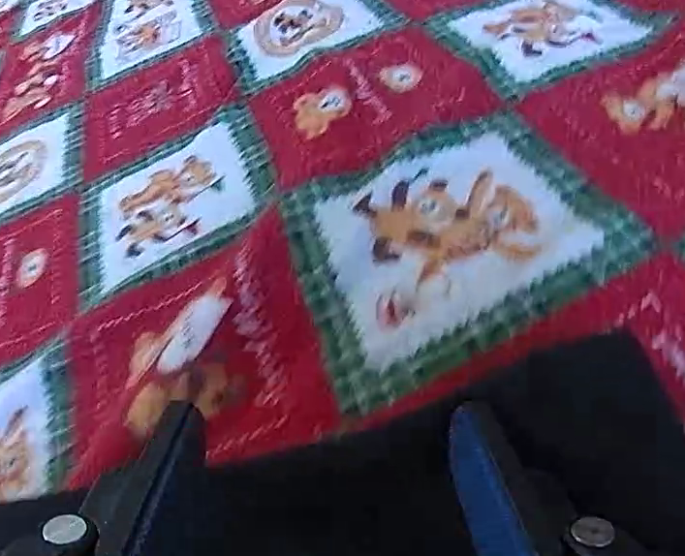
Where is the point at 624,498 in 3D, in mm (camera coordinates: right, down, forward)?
(56, 44, 102)

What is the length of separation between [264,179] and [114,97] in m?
0.17

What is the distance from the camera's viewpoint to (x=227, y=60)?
1.043 feet

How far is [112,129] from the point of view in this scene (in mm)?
309

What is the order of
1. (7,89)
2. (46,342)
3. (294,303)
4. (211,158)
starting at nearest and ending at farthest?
(294,303)
(46,342)
(211,158)
(7,89)

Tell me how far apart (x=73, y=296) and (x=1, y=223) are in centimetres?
9.5

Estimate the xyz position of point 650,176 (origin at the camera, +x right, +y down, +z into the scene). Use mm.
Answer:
(89, -28, 153)

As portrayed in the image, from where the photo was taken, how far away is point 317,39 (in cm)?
29.9

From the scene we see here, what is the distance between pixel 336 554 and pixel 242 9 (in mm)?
344

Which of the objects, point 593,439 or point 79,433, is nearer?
point 593,439

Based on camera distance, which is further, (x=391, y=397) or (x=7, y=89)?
(x=7, y=89)

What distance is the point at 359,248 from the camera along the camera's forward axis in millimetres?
182

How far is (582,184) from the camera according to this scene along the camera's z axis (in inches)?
6.43

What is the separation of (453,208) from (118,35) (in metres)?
0.33

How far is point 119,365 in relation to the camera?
190mm

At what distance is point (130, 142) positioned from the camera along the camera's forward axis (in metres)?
0.29

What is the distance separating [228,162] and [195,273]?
0.214 ft

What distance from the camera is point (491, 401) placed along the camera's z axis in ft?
0.42

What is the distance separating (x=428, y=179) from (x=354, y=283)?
1.80 inches

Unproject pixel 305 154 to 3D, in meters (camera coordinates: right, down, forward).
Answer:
(-0.014, -0.048, 0.228)

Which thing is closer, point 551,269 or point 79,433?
point 551,269

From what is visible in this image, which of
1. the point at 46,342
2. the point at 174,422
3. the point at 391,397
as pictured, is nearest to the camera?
the point at 174,422

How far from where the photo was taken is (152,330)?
0.643ft
